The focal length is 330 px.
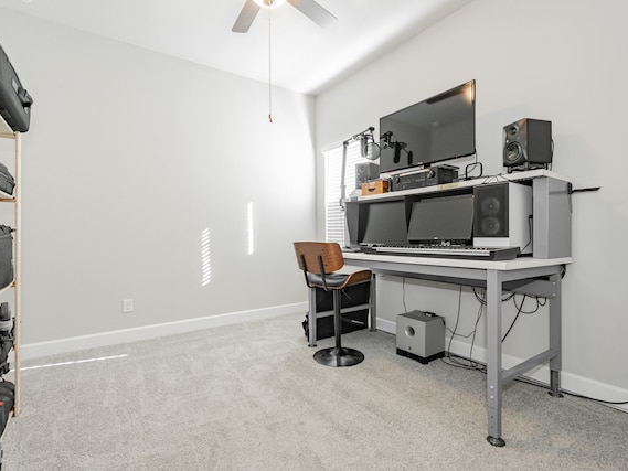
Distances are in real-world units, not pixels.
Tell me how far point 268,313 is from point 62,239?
2.06 meters

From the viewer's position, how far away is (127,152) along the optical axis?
119 inches

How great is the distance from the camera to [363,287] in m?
3.20

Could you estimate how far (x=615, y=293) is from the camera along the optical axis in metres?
1.84

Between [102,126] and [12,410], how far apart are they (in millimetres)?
2219

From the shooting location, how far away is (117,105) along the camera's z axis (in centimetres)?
298

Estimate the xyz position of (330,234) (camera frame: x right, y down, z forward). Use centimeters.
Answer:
(20, -1, 404)

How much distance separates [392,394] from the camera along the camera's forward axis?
6.46 ft

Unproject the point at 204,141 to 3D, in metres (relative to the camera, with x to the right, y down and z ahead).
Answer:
(-1.12, -0.96, 3.42)

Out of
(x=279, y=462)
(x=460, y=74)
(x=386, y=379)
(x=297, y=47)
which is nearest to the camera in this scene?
(x=279, y=462)

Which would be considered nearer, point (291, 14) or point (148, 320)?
point (291, 14)

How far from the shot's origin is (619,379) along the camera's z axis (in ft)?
5.95

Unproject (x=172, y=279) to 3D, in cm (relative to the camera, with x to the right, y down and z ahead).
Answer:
(-137, 43, 324)

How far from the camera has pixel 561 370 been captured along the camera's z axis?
203 centimetres

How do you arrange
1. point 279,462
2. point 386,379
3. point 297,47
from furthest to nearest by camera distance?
point 297,47 > point 386,379 > point 279,462

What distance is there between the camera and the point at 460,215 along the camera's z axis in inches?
87.8

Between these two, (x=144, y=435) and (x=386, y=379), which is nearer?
(x=144, y=435)

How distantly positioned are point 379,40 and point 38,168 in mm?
3068

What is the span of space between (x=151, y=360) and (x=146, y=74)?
2.54m

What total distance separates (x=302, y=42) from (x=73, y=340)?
325 centimetres

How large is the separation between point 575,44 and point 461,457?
231 centimetres

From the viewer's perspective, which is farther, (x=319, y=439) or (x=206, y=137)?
(x=206, y=137)

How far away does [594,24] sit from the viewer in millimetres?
1889
